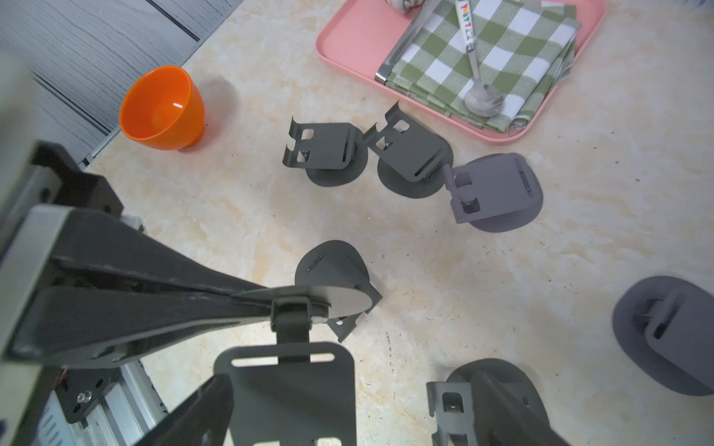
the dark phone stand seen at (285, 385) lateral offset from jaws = 0.028 meters left
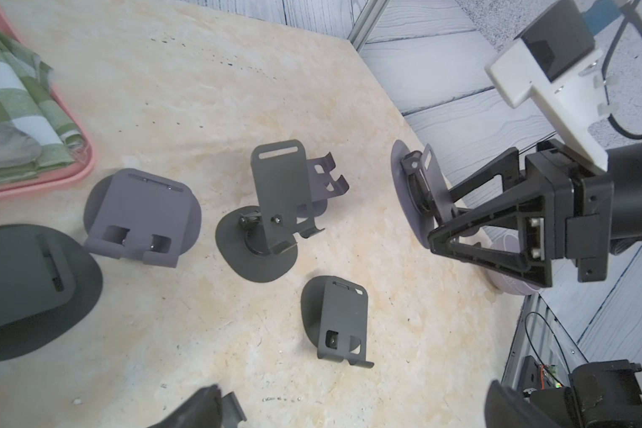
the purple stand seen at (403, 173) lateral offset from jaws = 0.044 meters right
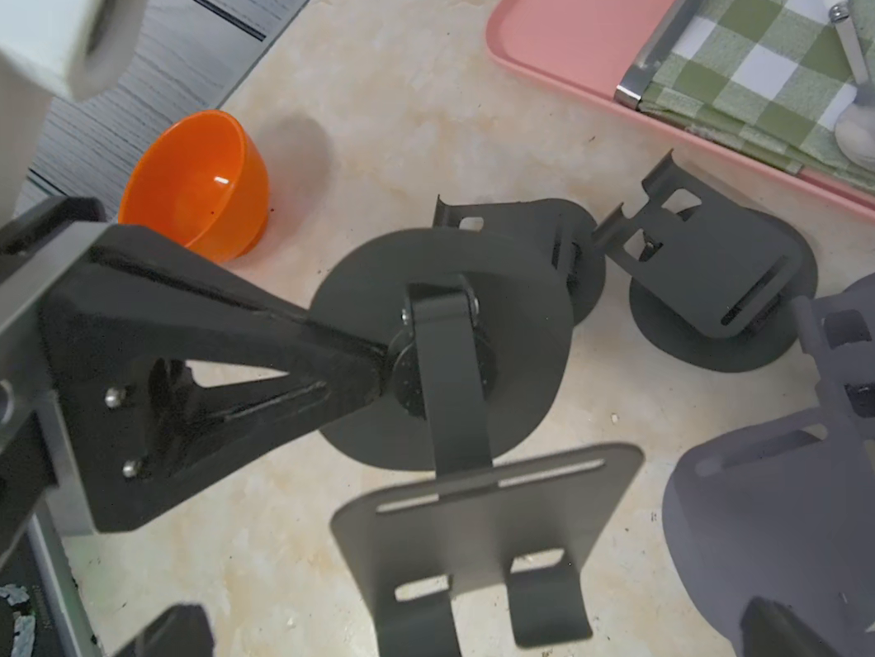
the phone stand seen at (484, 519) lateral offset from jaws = 0.001 meters right
